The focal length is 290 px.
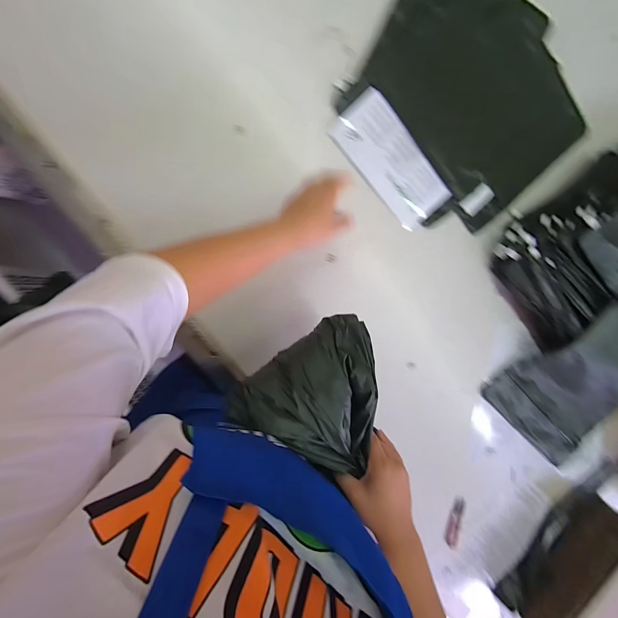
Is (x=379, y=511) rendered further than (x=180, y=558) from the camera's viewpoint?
Yes

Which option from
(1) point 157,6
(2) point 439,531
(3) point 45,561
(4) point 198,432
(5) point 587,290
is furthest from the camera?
(2) point 439,531

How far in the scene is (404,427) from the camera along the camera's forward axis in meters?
0.601

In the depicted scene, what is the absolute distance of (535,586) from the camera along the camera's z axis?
25.18 inches

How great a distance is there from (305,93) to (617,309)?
0.670 meters

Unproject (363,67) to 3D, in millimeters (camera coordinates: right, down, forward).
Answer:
(88, -391, 472)

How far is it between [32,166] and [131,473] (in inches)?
19.30

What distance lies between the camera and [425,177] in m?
0.501

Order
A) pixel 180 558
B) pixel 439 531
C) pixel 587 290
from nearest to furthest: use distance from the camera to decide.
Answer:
pixel 180 558 < pixel 587 290 < pixel 439 531

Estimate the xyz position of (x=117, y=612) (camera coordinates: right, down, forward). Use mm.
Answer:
(-85, 135, 130)

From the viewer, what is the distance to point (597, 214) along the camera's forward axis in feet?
1.625

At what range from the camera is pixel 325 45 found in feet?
1.549

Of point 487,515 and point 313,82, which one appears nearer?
point 313,82

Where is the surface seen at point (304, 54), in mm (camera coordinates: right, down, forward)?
(-8, -419, 479)

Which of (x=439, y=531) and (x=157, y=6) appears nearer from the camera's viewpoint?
(x=157, y=6)

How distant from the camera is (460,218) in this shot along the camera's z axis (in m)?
0.525

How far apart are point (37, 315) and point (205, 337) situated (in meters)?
0.286

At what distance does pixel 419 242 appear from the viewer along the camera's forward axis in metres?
0.530

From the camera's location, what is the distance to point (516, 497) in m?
0.638

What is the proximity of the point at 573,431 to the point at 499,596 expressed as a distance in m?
0.412

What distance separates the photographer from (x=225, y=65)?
48.0cm

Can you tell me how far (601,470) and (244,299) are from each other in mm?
893

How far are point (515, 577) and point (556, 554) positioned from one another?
0.104 metres
